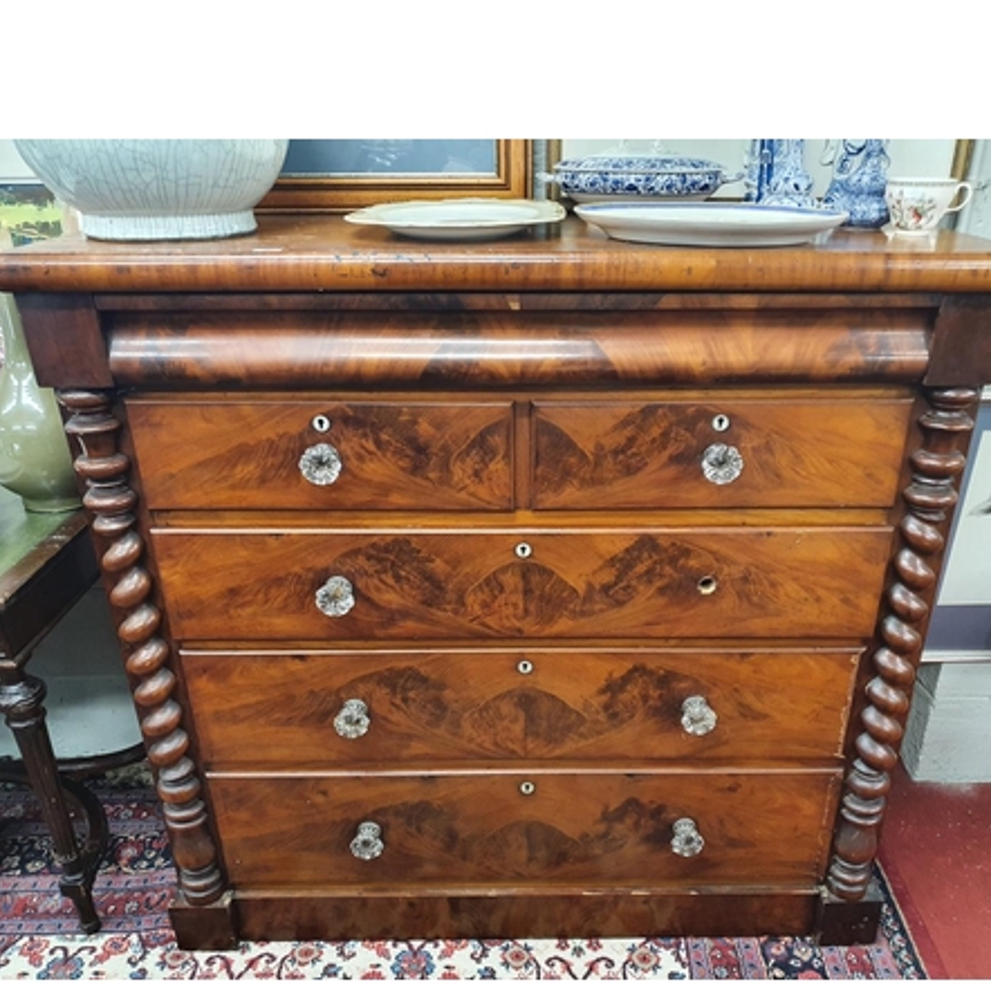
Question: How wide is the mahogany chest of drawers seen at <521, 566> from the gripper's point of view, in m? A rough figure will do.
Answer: 1.1 m

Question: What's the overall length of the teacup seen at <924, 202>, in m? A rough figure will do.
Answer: 0.1 m

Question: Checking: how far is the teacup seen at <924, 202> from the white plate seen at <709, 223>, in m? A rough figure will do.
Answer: 0.3 m

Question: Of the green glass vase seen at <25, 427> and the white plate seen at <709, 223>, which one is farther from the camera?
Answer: The green glass vase

